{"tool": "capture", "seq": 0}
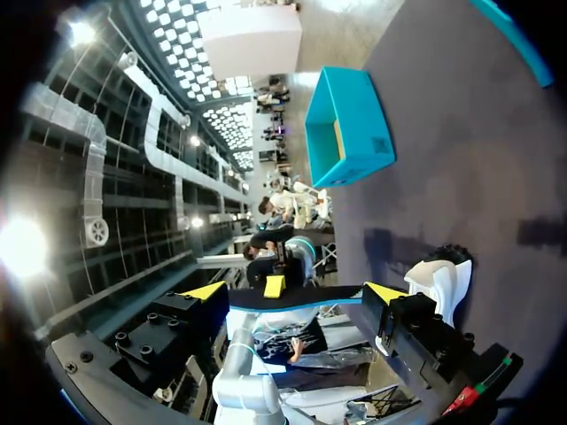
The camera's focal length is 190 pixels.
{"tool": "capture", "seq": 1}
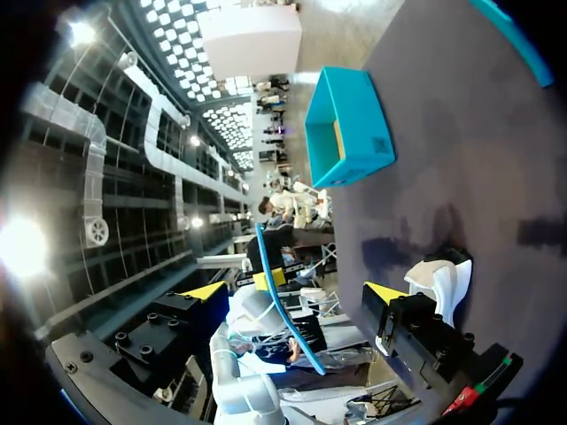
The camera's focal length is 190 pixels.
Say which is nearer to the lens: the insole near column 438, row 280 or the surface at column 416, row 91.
The insole near column 438, row 280.

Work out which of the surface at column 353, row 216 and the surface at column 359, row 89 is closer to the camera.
The surface at column 359, row 89.

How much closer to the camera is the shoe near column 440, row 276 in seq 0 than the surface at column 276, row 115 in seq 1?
6.71 m.

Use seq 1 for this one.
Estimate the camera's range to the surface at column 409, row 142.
0.33 m.

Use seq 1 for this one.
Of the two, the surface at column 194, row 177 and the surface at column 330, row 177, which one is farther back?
The surface at column 194, row 177.

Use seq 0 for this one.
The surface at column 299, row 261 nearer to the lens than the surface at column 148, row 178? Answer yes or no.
Yes.

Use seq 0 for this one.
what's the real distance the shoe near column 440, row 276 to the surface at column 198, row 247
7.27 m.

